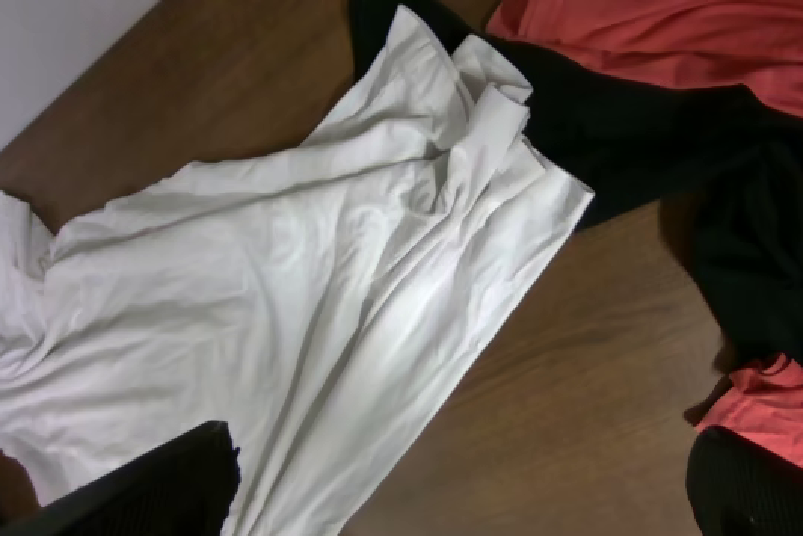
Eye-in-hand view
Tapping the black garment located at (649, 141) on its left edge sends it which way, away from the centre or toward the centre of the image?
away from the centre
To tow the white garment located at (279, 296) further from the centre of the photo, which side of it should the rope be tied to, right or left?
left
